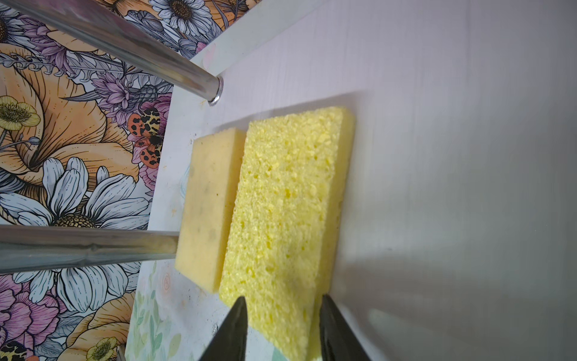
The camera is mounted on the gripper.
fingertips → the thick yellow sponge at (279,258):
0.024 m
